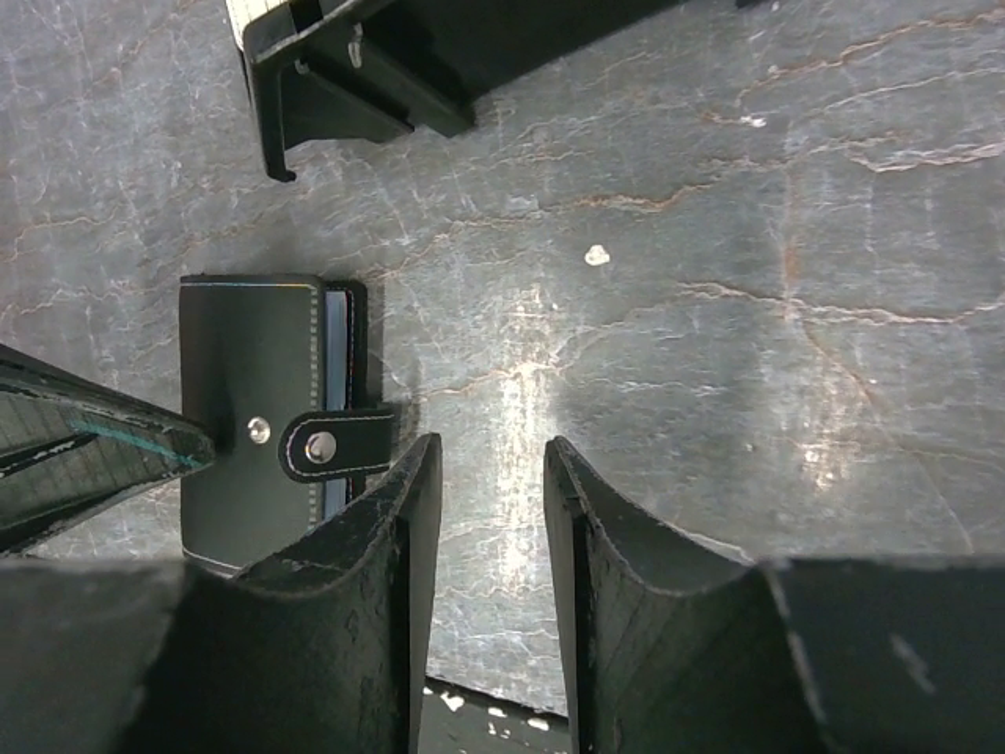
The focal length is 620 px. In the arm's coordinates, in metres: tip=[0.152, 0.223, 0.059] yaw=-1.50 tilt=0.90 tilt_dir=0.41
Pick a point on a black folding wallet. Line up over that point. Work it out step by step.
Black folding wallet: pixel (274, 346)
Spot straight below the gripper: (552, 426)
Offset right in the picture ~ -0.088 m
Offset up in the picture ~ 0.025 m
Picture right, in the arm's axes = (cos(yaw), sin(yaw)) = (cos(-1.50), sin(-1.50)) = (0.071, -0.997)
Picture up, in the arm's axes = (-sin(yaw), cos(yaw)) = (0.997, 0.071)
Move = offset right * picture right + offset up * picture up = -0.088 * (0.071, -0.997) + 0.025 * (0.997, 0.071) = (0.019, 0.090) m
New position = tip + move = (0.152, 0.223) + (0.019, 0.090) = (0.171, 0.313) m
Length of the move = sqrt(0.019**2 + 0.090**2) = 0.092 m
Already lined up (within 0.02 m)? 0.092 >= 0.02, so no
